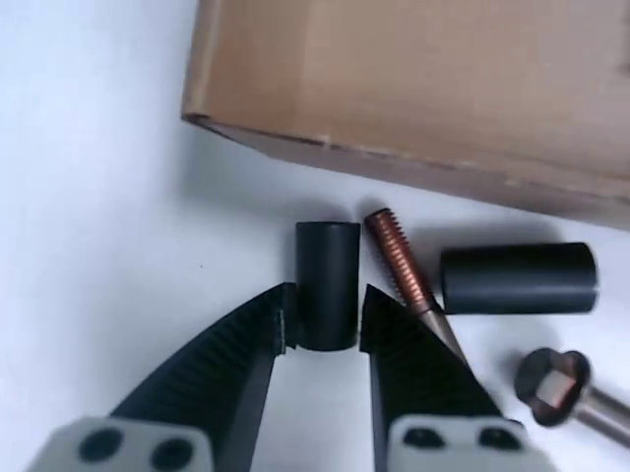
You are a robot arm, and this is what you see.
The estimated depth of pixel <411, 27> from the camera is 14 cm.
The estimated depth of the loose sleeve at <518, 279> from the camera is 12 cm.
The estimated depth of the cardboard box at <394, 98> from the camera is 14 cm.
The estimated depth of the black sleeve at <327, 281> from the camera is 13 cm.
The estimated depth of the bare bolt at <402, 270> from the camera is 13 cm.
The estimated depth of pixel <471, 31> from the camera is 13 cm.
